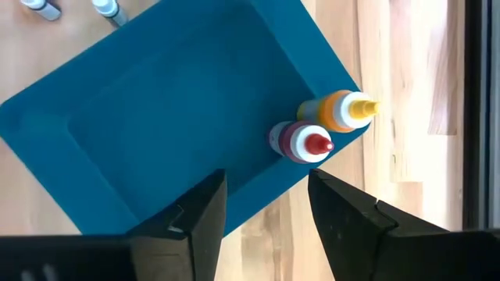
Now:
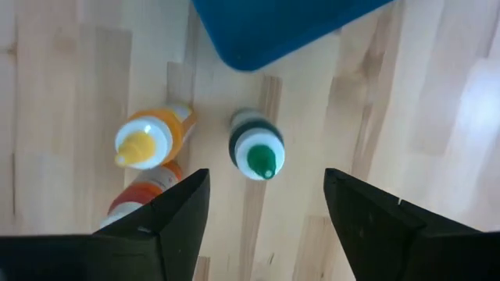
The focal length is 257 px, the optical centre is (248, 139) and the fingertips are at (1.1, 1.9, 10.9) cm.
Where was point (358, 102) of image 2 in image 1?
[267, 252]
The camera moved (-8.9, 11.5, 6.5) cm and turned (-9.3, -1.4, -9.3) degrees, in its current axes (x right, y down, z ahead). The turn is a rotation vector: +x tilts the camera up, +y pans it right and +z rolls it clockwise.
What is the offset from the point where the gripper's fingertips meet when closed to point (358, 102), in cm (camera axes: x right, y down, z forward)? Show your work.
In image 1: (267, 252)
Lens distortion: small
With the camera's turn undone = (267, 252) rotated by (9.3, 1.4, 9.3) degrees = (258, 207)
Shift in y = 207 - 102 = 105 px
Pixels from centre = 207 - 139 = 68 px
Depth = (focal length * move down - pixels from centre * move ahead) / shift = (257 * 11.5 - 68 * 6.5) / 105 = (2955.5 - 442) / 105 = 2513.5 / 105 = 23.9 cm
Right of the camera = (x - centre x) * depth / focal length = (358 - 248) * 23.9 / 257 = 10.2 cm
Down from the camera = (y - centre y) * depth / focal length = (102 - 139) * 23.9 / 257 = -3.4 cm
From the fingertips = (right, down, depth) - fingertips = (10.2, -3.4, 23.9) - (1.1, 1.9, 10.9) = (9.1, -5.3, 13.0) cm
If I closed now, would that point be between the fingertips? no
